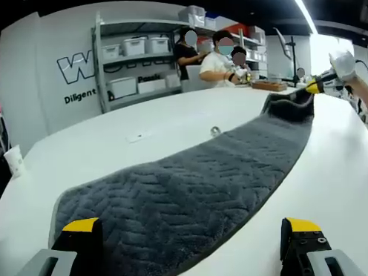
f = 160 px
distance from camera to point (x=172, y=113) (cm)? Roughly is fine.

59 centimetres, roughly.

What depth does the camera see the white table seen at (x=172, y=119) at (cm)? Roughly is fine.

Somewhere near 52 centimetres.

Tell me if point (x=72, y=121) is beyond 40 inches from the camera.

Yes

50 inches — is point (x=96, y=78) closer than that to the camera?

No

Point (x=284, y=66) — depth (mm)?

The camera is 4088 millimetres from point (x=284, y=66).

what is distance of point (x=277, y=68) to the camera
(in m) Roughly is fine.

About 4.33 metres.

